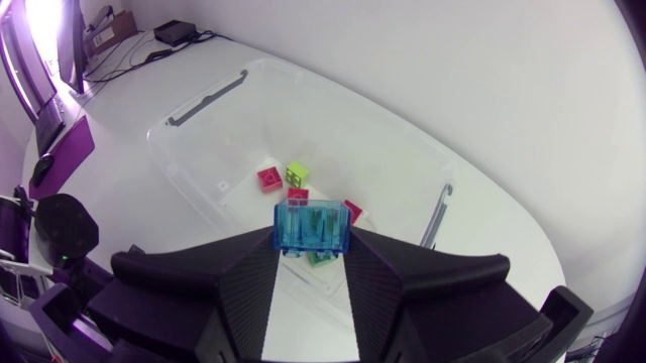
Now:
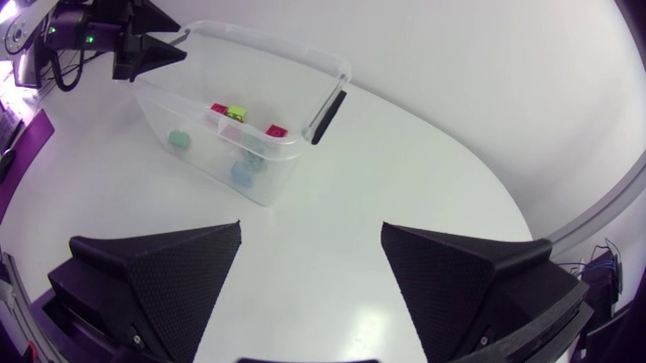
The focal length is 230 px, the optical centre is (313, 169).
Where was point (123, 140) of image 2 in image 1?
[169, 184]
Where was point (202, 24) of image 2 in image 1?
[264, 64]
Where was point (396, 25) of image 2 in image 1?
[493, 79]
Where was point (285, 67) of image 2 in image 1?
[372, 145]
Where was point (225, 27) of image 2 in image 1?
[294, 75]
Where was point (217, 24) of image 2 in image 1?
[283, 68]
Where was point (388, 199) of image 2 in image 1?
hidden
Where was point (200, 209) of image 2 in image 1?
hidden
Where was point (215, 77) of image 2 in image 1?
[280, 129]
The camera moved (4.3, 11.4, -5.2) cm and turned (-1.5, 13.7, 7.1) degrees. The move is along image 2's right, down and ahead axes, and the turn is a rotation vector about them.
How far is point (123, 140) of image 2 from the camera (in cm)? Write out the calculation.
In image 1: (169, 184)
Lens distortion: too large to triangulate
Depth: about 33.7 cm
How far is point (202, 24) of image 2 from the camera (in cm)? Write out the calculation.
In image 1: (264, 64)
Lens distortion: too large to triangulate
Depth: about 29.7 cm
